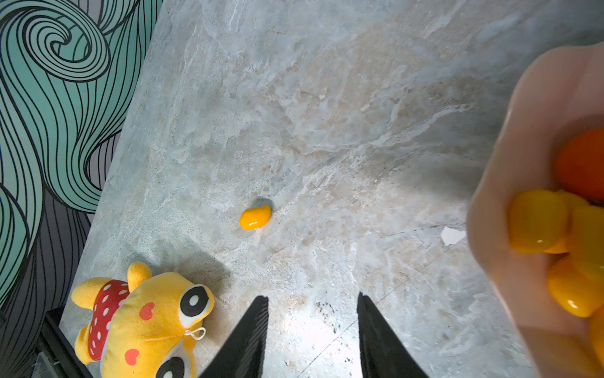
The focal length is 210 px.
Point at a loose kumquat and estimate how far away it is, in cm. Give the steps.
Position in the image: (255, 218)
Endpoints: (239, 221), (271, 213)
Size in the image = sqrt((271 - 239)**2 + (221 - 213)**2) = 33 px
Real size ~ 3.7 cm
Depth = focal length * real size / size in the image = 210 * 3.7 / 33 = 23.5 cm
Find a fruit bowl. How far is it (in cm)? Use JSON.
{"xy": [522, 131], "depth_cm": 14.0}
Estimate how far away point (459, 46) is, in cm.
20.3
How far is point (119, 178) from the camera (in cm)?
39.2
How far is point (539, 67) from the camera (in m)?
0.124
